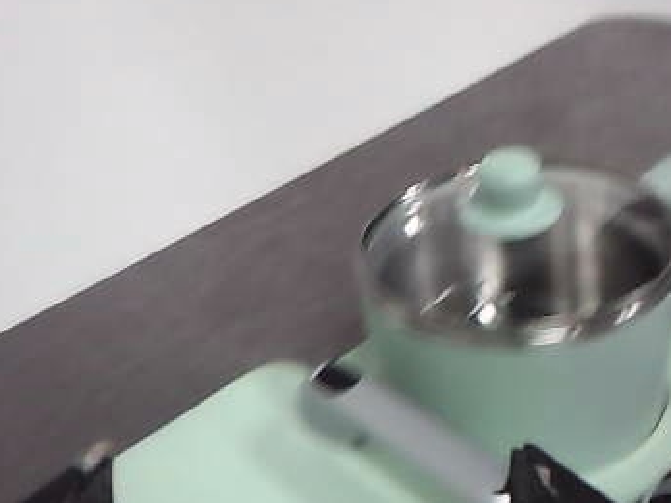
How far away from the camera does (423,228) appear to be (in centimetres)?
49.2

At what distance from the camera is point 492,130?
89.7 cm

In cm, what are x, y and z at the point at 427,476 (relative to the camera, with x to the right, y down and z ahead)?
(3.9, 9.6, 37.1)

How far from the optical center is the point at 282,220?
2.633 feet

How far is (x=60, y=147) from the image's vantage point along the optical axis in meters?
0.713

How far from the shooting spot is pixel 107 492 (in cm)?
12.1

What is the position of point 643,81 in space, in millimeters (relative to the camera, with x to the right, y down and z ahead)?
(322, -178, 933)

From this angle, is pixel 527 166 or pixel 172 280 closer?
pixel 527 166

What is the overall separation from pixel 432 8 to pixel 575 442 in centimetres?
63.1

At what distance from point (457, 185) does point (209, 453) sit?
203 millimetres

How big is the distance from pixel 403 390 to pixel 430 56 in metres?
0.602

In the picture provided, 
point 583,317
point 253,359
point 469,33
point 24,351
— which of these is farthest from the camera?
point 469,33

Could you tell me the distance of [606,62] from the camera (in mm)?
992

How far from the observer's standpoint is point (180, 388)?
615mm

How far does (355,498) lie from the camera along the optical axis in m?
0.385

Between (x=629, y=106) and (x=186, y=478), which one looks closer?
(x=186, y=478)

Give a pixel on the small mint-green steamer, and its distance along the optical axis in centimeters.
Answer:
[531,353], 38.2 centimeters

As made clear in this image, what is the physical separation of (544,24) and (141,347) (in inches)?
26.08
